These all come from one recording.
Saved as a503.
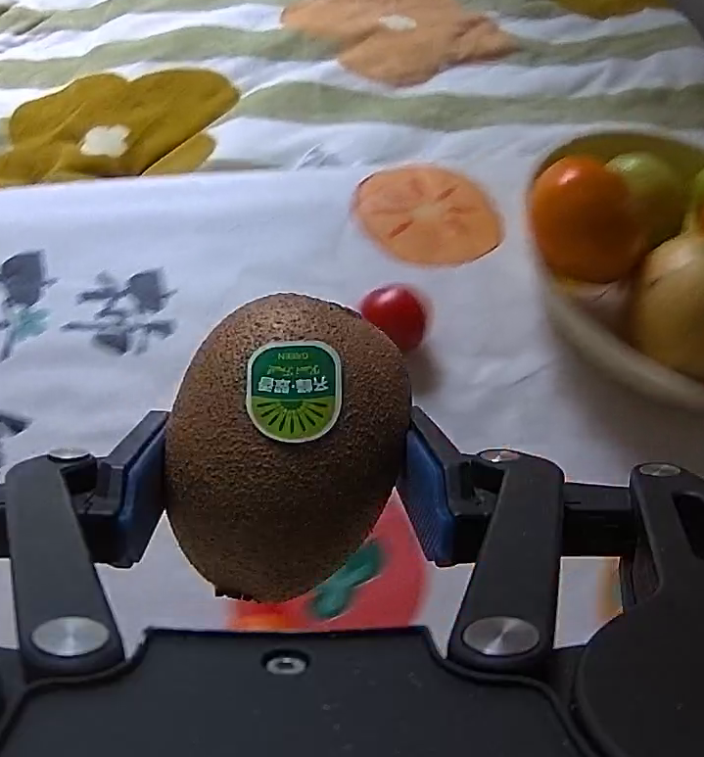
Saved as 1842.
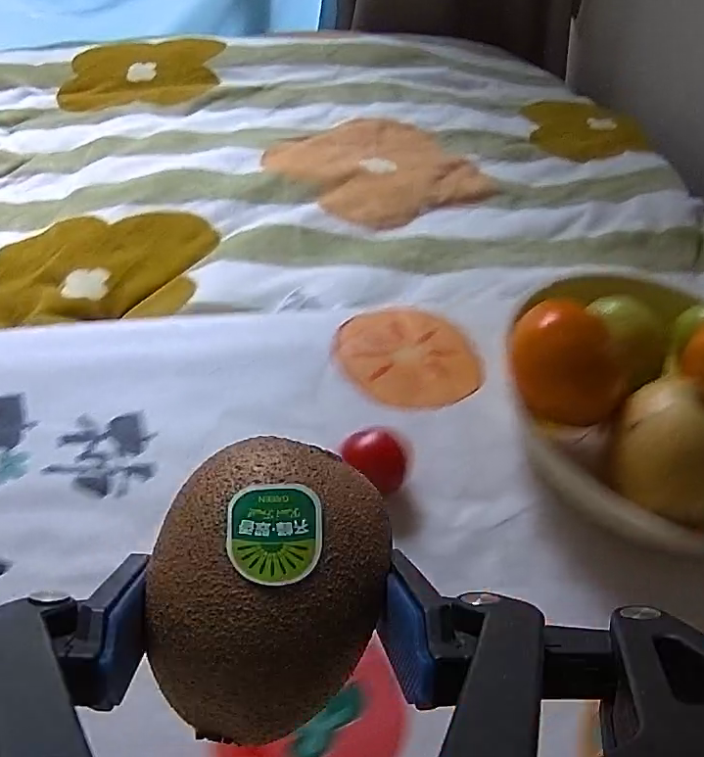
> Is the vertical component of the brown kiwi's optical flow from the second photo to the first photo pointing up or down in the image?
Up
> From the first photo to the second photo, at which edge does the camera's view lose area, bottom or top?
Bottom
